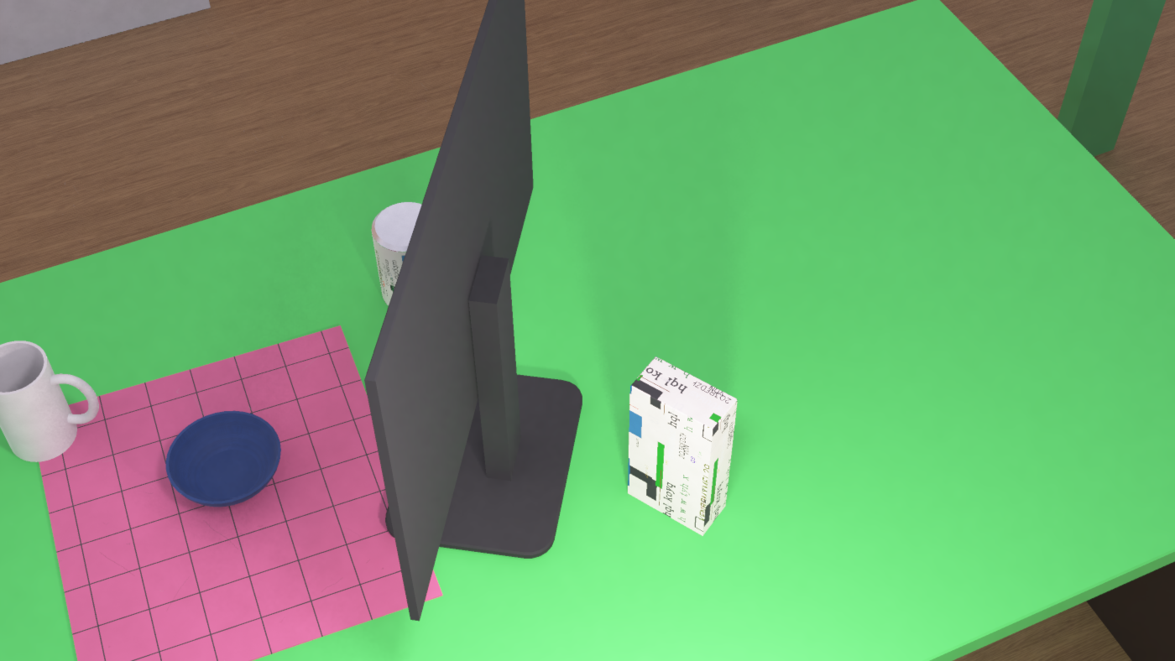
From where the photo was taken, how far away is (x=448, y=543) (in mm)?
1475

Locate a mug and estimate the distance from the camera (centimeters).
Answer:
(39,404), 149.6 centimeters

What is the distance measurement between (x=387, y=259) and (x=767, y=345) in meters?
0.422

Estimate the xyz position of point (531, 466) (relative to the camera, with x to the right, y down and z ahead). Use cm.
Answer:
(-5.7, 13.8, 153.2)

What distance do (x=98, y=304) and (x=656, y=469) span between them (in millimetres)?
678

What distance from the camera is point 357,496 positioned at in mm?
1523

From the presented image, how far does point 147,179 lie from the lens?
306.2cm

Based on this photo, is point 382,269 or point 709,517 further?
point 382,269

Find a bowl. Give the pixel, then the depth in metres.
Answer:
(223, 458), 1.549 metres

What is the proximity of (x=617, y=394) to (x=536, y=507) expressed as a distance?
0.172 m

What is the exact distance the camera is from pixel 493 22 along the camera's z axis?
129.1 centimetres

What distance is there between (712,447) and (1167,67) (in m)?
2.303

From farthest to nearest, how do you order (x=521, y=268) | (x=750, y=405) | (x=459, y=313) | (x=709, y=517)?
(x=521, y=268)
(x=750, y=405)
(x=709, y=517)
(x=459, y=313)

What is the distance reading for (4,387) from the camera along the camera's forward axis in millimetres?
1539

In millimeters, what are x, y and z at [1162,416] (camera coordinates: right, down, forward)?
(603, 90, 1583)

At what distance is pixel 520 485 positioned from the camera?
151.8 cm

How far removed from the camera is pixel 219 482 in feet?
5.018

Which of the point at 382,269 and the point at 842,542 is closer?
the point at 842,542

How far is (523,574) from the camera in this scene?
1465 millimetres
